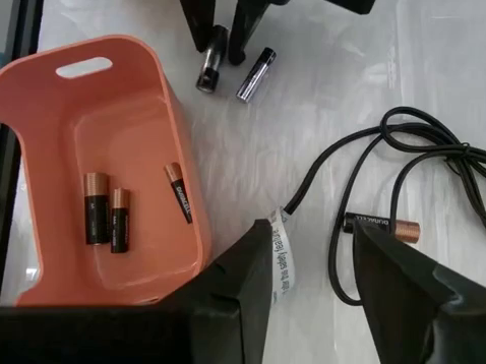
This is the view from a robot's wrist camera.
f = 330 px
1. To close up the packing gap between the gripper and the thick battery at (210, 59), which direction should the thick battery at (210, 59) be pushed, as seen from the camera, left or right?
right
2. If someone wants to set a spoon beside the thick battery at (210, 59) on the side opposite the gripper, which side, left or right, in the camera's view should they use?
left
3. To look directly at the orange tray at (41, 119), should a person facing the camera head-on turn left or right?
right
